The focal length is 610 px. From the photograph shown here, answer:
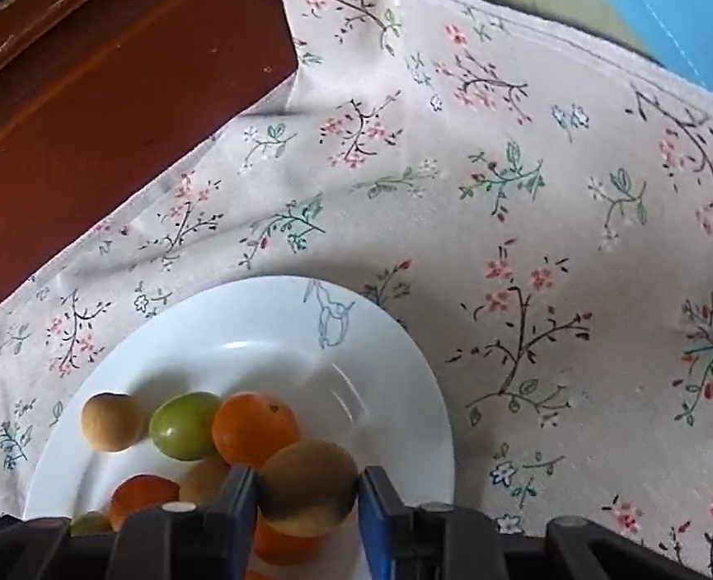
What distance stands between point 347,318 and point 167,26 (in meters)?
0.208

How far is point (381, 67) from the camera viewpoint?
34.0cm

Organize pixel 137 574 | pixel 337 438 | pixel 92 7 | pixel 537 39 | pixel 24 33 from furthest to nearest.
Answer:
1. pixel 92 7
2. pixel 24 33
3. pixel 337 438
4. pixel 537 39
5. pixel 137 574

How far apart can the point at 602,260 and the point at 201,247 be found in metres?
0.204

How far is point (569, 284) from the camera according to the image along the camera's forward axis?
23.4 centimetres

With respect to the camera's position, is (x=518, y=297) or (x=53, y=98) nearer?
(x=518, y=297)

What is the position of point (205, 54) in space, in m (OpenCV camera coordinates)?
(-0.088, -0.143, 0.344)

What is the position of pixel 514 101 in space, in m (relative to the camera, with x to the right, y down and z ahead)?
(0.067, -0.080, 0.246)

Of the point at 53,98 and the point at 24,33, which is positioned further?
the point at 53,98

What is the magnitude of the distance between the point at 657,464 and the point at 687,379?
0.032m

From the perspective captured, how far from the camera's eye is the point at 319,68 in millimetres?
360

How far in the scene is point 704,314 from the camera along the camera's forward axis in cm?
18.7

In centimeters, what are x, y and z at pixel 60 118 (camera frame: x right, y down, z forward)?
(-17.3, -10.5, 32.5)

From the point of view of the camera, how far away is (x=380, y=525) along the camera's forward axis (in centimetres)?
10.5

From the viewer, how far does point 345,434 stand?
228mm

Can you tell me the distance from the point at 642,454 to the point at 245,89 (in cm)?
30.6

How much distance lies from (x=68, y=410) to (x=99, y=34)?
0.686 feet

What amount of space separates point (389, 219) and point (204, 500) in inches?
5.96

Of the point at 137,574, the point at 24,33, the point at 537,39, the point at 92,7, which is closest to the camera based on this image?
the point at 137,574

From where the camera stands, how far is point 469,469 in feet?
0.663

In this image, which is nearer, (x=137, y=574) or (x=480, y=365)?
(x=137, y=574)

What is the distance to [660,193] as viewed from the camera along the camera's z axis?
0.630 feet

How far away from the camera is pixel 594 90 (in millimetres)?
190
